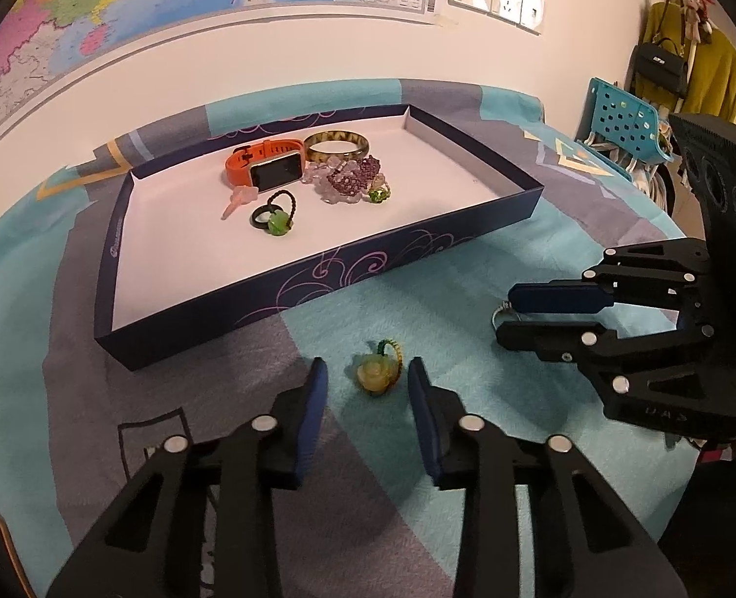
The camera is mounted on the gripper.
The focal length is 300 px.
What is the depth value of the cloth at pixel x=461, y=326, in centimetres? A rough figure will do. Say it as you would aloud.
=> Fifteen centimetres
How far is the orange watch at pixel x=264, y=166 from where the picture was taken, in centimetres? A rough figure will do. Say it as you would aloud.
=> Nineteen centimetres
How far does the camera sit from the box at pixel x=412, y=249, in centimetres? A rough figure will do. Say it as you would aloud.
=> Sixteen centimetres
In the actual world, the orange watch at pixel x=264, y=166 is how far from the point at x=447, y=41, in centimetres? A rough figure will do. Say it as you would aloud.
=> Thirty-seven centimetres
How much distance separates the camera from the point at x=202, y=433, in centimetres? A rough figure will do. Say it as you would aloud.
=> Eleven centimetres
Camera distance of the point at x=555, y=317, in centimetres? A rough figure will do. Say it as you would aloud.
=> Fifteen centimetres
camera to the point at x=145, y=153 distance pls
Report lengths in centimetres. A rough figure will do. Say it as you would aloud.
=> Twenty-three centimetres
In this photo, does the point at x=447, y=41 lie less than 20 centimetres from the point the shot was taken from? Write 1 for yes and 0 for no.
=> 0
